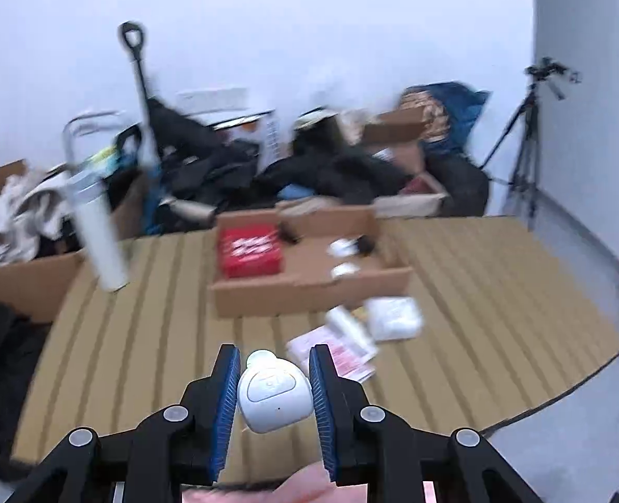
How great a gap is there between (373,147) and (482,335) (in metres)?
0.60

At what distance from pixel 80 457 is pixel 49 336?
1.742ft

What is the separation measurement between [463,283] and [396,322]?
233mm

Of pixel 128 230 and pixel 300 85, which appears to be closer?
pixel 128 230

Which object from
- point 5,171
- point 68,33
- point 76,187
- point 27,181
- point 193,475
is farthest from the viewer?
point 5,171

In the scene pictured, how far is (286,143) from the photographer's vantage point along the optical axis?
1.14 meters

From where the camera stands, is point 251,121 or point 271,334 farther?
point 251,121

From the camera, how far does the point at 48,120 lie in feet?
2.76

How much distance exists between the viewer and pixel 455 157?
41.86 inches

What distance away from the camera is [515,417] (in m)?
0.34

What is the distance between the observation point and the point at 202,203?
778 millimetres

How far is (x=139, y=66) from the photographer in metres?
0.68

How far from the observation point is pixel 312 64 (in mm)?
998

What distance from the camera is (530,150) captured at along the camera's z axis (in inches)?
44.02

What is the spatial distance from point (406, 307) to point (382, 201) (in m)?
0.39

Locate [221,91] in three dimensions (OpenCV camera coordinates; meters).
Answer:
(-0.295, -0.570, 1.000)

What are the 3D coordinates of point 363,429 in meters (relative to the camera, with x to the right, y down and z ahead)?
(0.015, 0.045, 0.073)

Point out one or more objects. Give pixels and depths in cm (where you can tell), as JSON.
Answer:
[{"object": "table", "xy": [151, 336], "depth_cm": 43.4}, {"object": "white pod", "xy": [273, 399], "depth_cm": 10.3}, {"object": "box", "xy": [307, 274]}]
